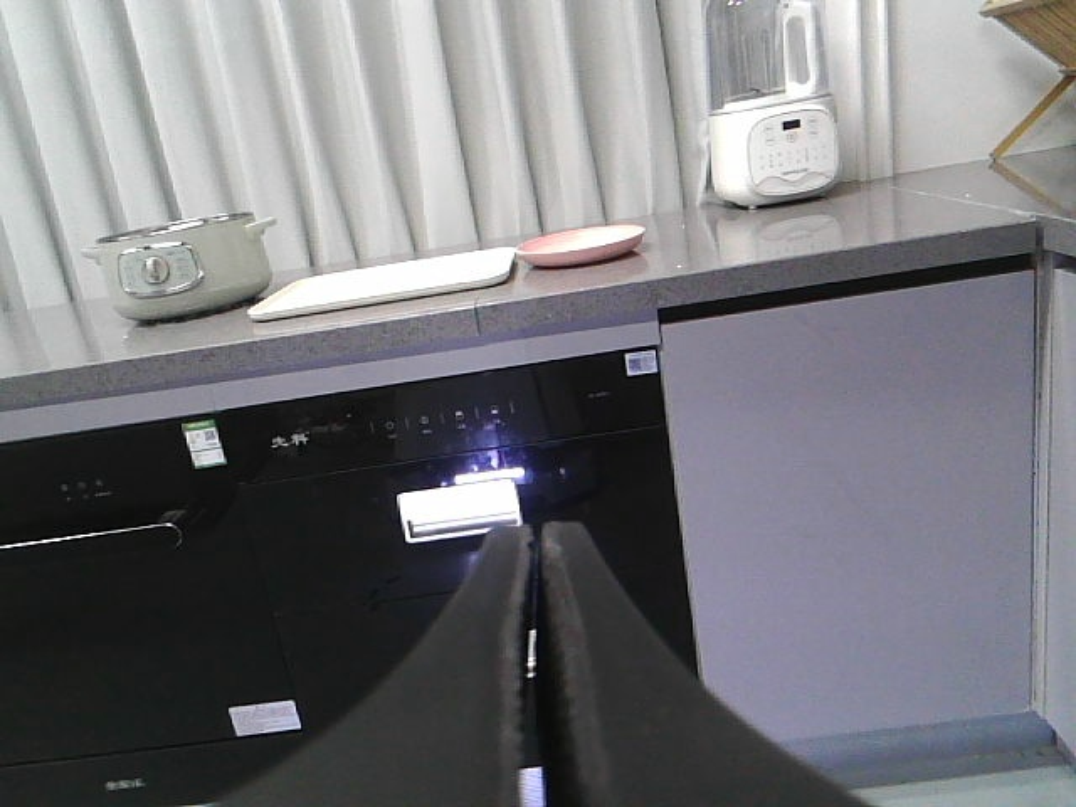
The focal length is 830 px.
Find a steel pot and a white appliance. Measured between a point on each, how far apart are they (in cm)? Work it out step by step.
Steel pot: pixel (185, 268), depth ≈ 130.4 cm
White appliance: pixel (775, 155), depth ≈ 141.1 cm
Difference across the image ≈ 97.2 cm
Depth difference = 141.1 - 130.4 = 10.7 cm
Distance = sqrt(difference across the image^2 + depth difference^2) = sqrt(97.2^2 + 10.7^2) = 97.8 cm
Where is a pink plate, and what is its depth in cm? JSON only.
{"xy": [569, 247], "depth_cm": 125.8}
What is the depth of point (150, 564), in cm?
115.4
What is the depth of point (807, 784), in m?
0.063
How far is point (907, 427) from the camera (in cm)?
110.4
